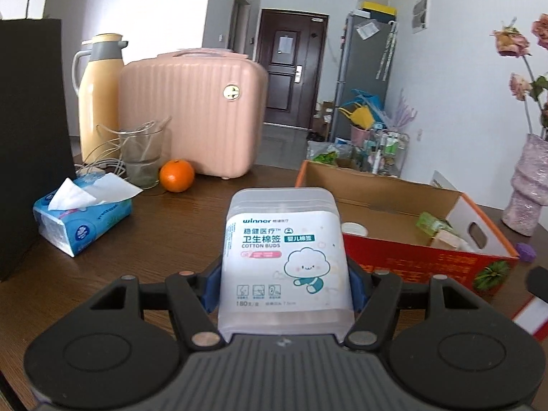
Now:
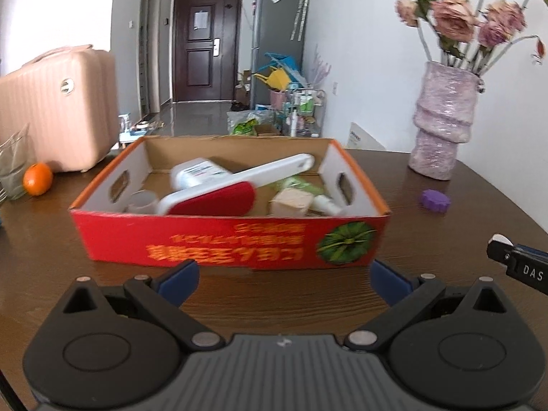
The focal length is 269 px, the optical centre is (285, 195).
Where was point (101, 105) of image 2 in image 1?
[258, 119]
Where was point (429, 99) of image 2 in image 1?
[527, 166]
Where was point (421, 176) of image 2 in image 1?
[512, 231]
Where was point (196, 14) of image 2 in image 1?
[281, 38]
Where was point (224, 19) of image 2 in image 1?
[308, 47]
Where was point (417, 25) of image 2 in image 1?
[524, 99]
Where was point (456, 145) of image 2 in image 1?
[540, 208]
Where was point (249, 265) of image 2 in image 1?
hidden
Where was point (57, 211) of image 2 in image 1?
[210, 214]
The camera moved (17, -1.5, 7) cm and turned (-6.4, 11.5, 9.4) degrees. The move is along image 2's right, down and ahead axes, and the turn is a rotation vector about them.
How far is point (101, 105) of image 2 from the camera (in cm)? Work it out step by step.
In image 1: (258, 119)
Lens distortion: too large to triangulate
Depth by eye ≈ 40.3 cm
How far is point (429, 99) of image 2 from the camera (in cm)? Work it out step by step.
In image 1: (527, 166)
Lens distortion: too large to triangulate
Depth by eye ≈ 46.3 cm
